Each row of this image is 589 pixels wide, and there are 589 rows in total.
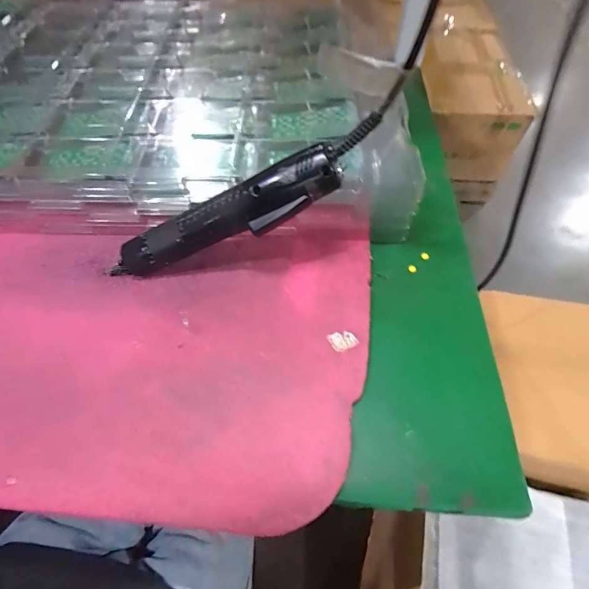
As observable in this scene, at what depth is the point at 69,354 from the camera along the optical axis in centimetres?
30.1

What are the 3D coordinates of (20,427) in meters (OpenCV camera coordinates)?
(-0.196, 0.095, 0.268)

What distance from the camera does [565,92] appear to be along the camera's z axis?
2.079 metres

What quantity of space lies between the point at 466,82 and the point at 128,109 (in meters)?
1.219

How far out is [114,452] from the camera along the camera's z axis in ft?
0.863

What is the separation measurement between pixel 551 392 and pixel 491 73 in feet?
3.600

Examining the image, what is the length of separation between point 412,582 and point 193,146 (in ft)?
1.727

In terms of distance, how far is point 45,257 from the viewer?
35.0 cm

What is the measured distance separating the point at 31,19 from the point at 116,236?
45.4cm

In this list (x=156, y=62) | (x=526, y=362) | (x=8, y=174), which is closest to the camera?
(x=8, y=174)

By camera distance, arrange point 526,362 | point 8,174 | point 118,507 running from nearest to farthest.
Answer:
point 118,507 → point 8,174 → point 526,362

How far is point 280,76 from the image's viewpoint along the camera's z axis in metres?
0.455

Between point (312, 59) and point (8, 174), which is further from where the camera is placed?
point (312, 59)

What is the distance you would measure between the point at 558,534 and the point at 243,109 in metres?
0.652

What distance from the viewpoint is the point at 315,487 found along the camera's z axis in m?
0.253

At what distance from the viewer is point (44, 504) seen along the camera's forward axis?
0.245 meters

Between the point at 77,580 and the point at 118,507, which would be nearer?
the point at 118,507

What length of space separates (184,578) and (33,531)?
165 millimetres

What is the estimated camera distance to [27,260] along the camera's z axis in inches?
13.80

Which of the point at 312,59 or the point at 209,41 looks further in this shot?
the point at 209,41

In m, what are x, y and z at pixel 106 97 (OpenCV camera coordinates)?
(-0.209, -0.218, 0.407)

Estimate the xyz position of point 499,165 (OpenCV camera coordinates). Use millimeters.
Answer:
(669, -421, 1244)

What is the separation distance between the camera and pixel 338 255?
34.9 cm
